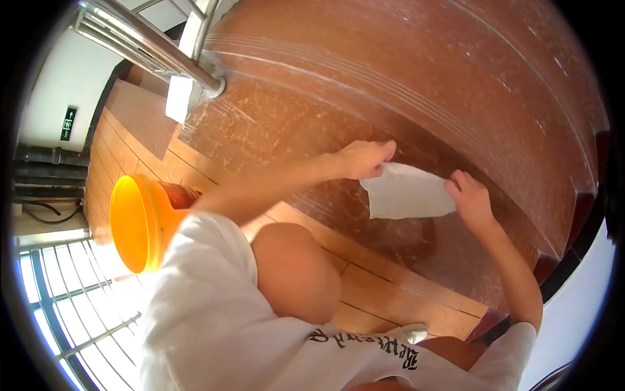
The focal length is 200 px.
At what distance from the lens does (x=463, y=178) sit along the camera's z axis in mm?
325

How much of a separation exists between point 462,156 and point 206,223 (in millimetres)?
517

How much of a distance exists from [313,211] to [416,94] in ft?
1.309

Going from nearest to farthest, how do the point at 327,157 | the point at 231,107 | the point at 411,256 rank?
the point at 327,157 → the point at 411,256 → the point at 231,107

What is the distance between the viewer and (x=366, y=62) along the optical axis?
381 millimetres

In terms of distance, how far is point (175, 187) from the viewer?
574mm

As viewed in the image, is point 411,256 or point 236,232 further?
point 411,256

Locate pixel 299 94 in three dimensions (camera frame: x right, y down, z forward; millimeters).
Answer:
(-51, -302, 549)

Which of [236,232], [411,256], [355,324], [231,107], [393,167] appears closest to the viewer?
[236,232]

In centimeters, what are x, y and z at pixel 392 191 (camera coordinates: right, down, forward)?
(19.8, -0.9, 49.6)

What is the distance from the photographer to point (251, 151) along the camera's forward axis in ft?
1.866

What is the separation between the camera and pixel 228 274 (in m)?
0.183

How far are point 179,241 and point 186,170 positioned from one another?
76.8 cm

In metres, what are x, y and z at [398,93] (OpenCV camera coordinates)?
(0.180, -0.220, 0.370)

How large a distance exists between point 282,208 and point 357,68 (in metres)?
0.572

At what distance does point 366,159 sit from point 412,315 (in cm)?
71.8

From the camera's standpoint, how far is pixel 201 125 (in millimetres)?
601

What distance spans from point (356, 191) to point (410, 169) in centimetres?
16.4

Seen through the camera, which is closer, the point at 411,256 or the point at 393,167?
the point at 393,167

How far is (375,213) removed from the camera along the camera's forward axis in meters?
0.519

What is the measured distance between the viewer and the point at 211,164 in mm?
780

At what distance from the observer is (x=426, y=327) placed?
0.633m
